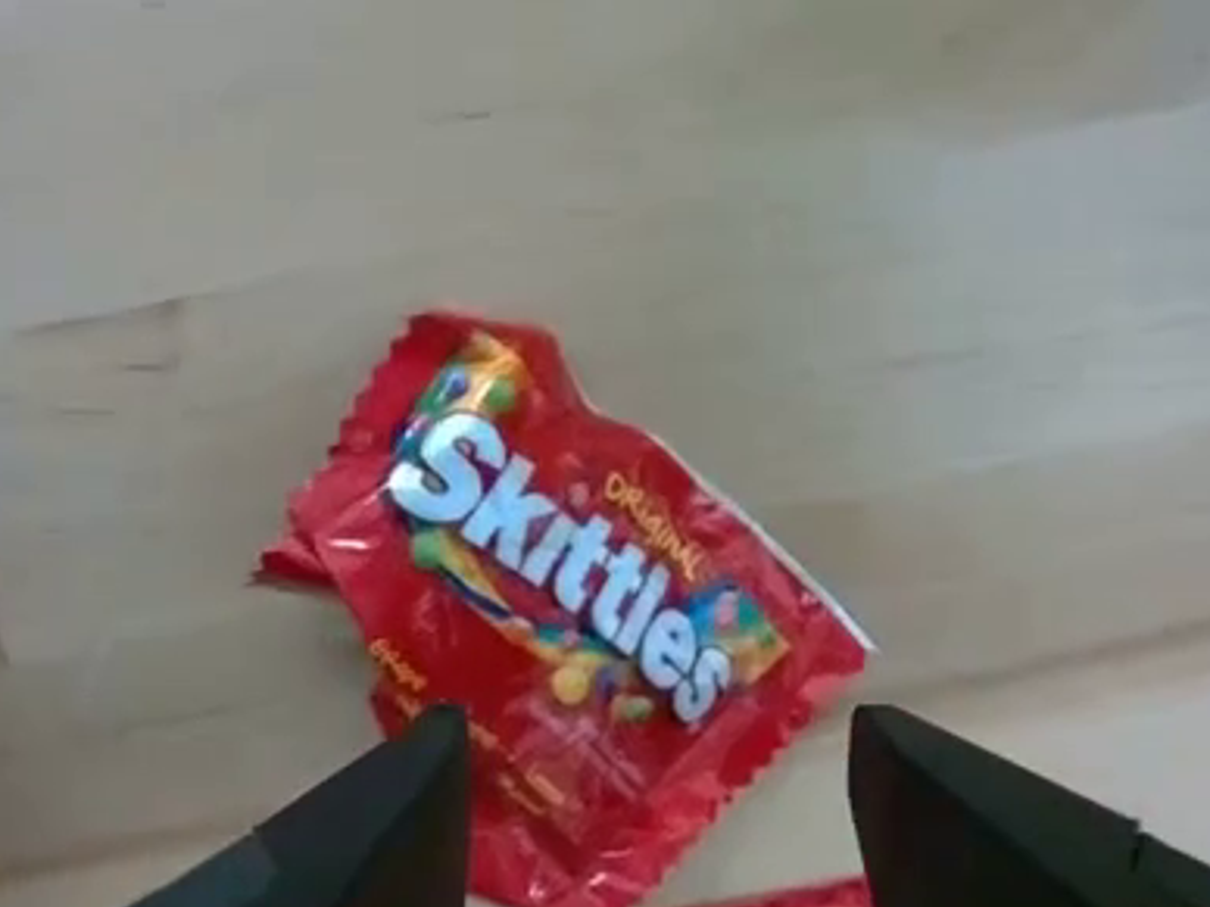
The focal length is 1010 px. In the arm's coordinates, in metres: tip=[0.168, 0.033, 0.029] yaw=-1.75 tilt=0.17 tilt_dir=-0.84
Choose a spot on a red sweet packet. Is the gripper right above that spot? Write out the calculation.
Red sweet packet: at (575, 596)
Going straight down, the gripper lands at: (630, 674)
Gap right in the picture: about -0.007 m
Gap up in the picture: about 0.011 m
Picture right, in the arm's axes = (cos(yaw), sin(yaw)) = (cos(-1.75), sin(-1.75)) = (-0.178, -0.984)
Picture up, in the arm's axes = (-sin(yaw), cos(yaw)) = (0.984, -0.178)
Move = gap right * picture right + gap up * picture up = -0.007 * (-0.178, -0.984) + 0.011 * (0.984, -0.178) = (0.012, 0.005) m
Target = tip + move = (0.168, 0.033) + (0.012, 0.005) = (0.180, 0.038) m
Distance to move = sqrt(0.012^2 + 0.005^2) = 0.013 m
Lined up (within 0.02 m)? 0.013 < 0.02, so yes
